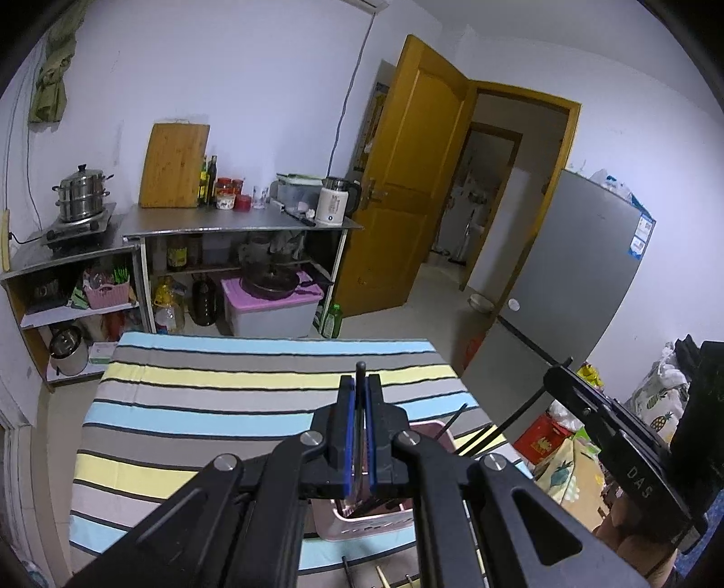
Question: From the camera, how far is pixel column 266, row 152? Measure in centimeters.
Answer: 131.9 cm

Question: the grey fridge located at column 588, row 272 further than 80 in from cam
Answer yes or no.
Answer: no

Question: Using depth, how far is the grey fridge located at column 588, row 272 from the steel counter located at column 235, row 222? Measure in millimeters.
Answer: 1508 mm

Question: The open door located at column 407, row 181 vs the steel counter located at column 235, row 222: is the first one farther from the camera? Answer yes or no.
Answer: yes

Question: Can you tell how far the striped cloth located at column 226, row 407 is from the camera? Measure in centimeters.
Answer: 38.9 cm

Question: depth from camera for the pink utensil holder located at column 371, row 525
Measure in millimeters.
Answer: 248 mm

